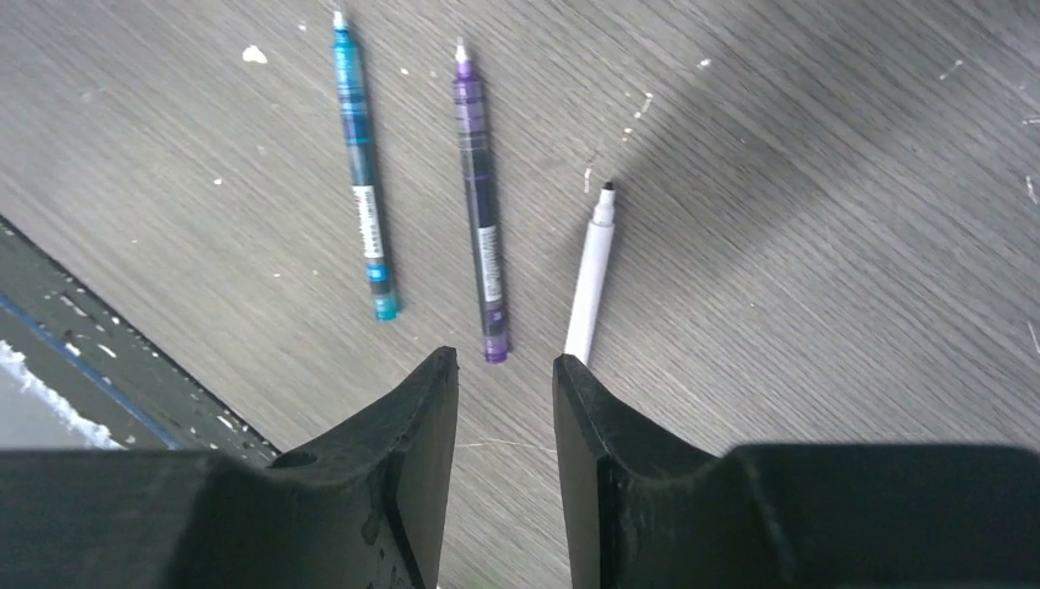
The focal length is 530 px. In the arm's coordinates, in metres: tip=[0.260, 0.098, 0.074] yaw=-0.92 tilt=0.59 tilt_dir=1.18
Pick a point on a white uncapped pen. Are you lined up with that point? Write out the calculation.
White uncapped pen: at (590, 276)
Spot straight below the gripper: (559, 289)
Gap right in the image ≈ 0.014 m
Gap up in the image ≈ 0.010 m
Image right, in the arm's axes = (cos(yaw), sin(yaw)) = (cos(-0.92), sin(-0.92)) = (0.606, -0.796)
Image up, in the arm's axes = (-sin(yaw), cos(yaw)) = (0.796, 0.606)
Move = gap right × image right + gap up × image up = 0.014 × (0.606, -0.796) + 0.010 × (0.796, 0.606) = (0.016, -0.005) m
New position = tip + move = (0.260, 0.098) + (0.016, -0.005) = (0.276, 0.093) m
Length of the move = √(0.016² + (-0.005)²) = 0.017 m
Lined up (within 0.02 m)? 0.017 < 0.02, so yes
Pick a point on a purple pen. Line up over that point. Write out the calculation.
Purple pen: at (477, 196)
Spot straight below the gripper: (559, 289)
Gap right in the image ≈ -0.029 m
Gap up in the image ≈ 0.036 m
Image right, in the arm's axes = (cos(yaw), sin(yaw)) = (cos(-0.92), sin(-0.92)) = (0.606, -0.796)
Image up, in the arm's axes = (-sin(yaw), cos(yaw)) = (0.796, 0.606)
Move = gap right × image right + gap up × image up = -0.029 × (0.606, -0.796) + 0.036 × (0.796, 0.606) = (0.011, 0.045) m
New position = tip + move = (0.260, 0.098) + (0.011, 0.045) = (0.271, 0.143) m
Length of the move = √(0.011² + 0.045²) = 0.046 m
Already lined up (within 0.02 m)? 0.046 ≥ 0.02, so no
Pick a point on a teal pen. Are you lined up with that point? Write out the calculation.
Teal pen: at (366, 172)
Spot straight below the gripper: (559, 289)
Gap right in the image ≈ -0.076 m
Gap up in the image ≈ 0.044 m
Image right, in the arm's axes = (cos(yaw), sin(yaw)) = (cos(-0.92), sin(-0.92)) = (0.606, -0.796)
Image up, in the arm's axes = (-sin(yaw), cos(yaw)) = (0.796, 0.606)
Move = gap right × image right + gap up × image up = -0.076 × (0.606, -0.796) + 0.044 × (0.796, 0.606) = (-0.011, 0.087) m
New position = tip + move = (0.260, 0.098) + (-0.011, 0.087) = (0.249, 0.185) m
Length of the move = √((-0.011)² + 0.087²) = 0.088 m
Lined up (within 0.02 m)? 0.088 ≥ 0.02, so no
